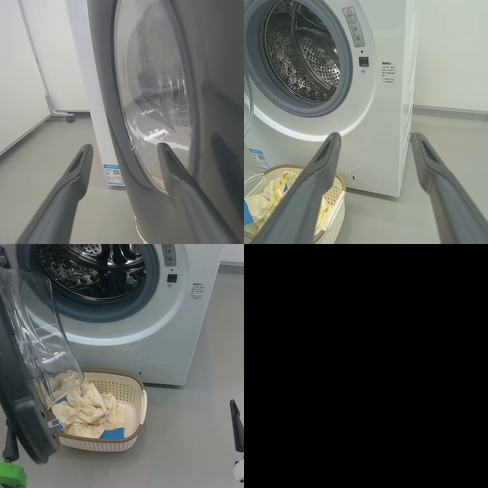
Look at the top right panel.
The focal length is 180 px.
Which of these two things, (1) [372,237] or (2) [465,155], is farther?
(2) [465,155]

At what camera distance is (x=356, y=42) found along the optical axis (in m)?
0.410

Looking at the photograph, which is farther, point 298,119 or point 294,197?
point 298,119

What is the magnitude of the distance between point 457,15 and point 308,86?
73.2 cm

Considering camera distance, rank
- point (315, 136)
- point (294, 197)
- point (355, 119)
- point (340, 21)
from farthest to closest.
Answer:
point (315, 136) → point (355, 119) → point (340, 21) → point (294, 197)

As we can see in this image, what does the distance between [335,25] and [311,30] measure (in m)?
0.460

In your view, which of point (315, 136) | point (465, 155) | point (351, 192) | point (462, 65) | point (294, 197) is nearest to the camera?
point (294, 197)

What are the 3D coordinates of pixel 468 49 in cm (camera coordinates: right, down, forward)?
(48.4, -34.3, 86.4)

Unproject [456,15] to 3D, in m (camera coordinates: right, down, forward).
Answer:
(0.398, -0.472, 0.816)

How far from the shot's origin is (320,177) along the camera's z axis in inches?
3.09

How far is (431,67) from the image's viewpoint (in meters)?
0.954

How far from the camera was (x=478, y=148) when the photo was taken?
82.8 cm

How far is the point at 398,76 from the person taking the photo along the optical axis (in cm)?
39.9

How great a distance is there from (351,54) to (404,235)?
515 mm

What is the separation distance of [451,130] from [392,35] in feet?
2.550

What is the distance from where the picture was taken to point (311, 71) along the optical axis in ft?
2.854

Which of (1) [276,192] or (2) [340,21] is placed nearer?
(2) [340,21]

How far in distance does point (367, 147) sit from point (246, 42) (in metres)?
0.427

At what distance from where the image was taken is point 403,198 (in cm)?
61.5

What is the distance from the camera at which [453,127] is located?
100.9 centimetres

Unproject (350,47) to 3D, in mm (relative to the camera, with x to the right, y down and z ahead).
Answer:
(-36, -168, 420)

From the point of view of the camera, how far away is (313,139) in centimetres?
56.3

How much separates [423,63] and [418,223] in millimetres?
761
